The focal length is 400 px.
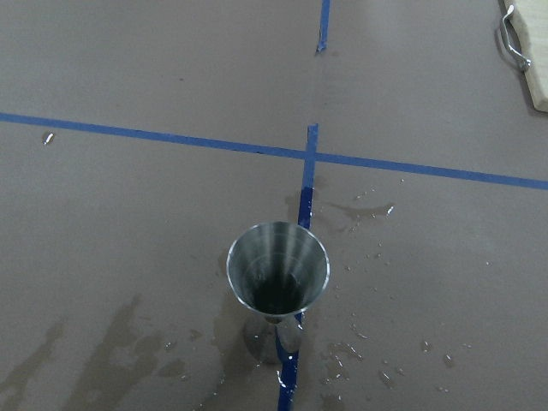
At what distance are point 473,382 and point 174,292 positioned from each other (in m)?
0.218

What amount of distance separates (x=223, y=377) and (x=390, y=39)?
413 mm

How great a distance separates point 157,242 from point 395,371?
199 millimetres

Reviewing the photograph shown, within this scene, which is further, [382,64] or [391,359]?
[382,64]

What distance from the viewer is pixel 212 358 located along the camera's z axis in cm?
27.1

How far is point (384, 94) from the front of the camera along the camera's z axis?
1.381 feet

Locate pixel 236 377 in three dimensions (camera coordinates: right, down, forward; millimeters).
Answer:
(-25, 113, 265)

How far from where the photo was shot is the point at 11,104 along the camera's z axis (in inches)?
15.48

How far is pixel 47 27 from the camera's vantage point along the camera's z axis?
1.511 feet

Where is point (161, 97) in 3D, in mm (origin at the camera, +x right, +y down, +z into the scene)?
(-115, -113, 406)

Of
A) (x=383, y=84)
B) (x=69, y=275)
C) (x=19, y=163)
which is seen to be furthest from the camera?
(x=383, y=84)

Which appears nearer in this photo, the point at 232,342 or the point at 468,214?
the point at 232,342

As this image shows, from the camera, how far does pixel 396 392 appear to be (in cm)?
26.3

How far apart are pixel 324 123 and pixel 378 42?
0.153 m

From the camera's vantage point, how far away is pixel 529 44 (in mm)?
451

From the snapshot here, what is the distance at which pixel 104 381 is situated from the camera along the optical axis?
0.260 m

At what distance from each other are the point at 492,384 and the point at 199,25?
0.460 meters

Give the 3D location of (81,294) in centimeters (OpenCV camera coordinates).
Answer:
(-14.1, 6.3, 29.2)

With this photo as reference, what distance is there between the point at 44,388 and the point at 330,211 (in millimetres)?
241

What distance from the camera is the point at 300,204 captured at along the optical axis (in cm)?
34.2

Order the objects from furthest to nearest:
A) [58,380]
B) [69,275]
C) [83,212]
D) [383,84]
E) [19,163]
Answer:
[383,84], [19,163], [83,212], [69,275], [58,380]

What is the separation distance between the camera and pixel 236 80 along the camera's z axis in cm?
42.5

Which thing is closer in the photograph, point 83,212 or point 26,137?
point 83,212
